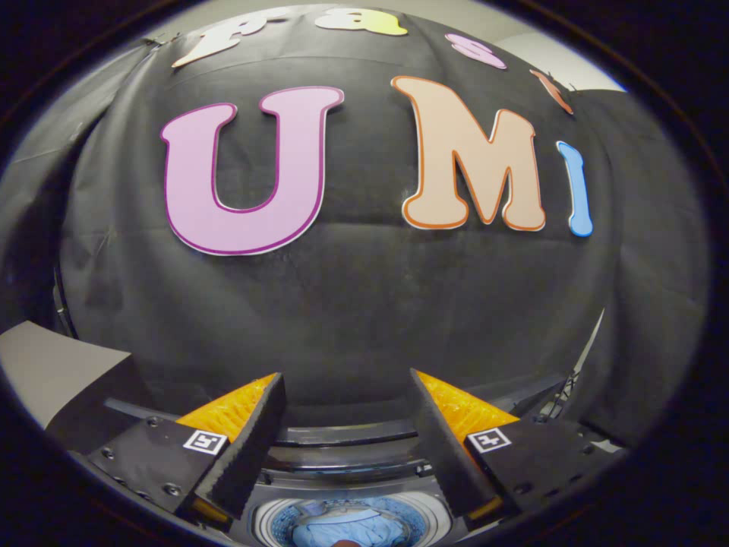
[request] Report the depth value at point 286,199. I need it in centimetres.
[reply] 28.7
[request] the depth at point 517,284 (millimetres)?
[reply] 366
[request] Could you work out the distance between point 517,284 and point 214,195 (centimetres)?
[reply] 49.0
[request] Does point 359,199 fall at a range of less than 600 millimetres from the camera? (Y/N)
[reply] Y
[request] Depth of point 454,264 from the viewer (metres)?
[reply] 0.337
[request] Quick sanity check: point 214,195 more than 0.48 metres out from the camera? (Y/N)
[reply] N
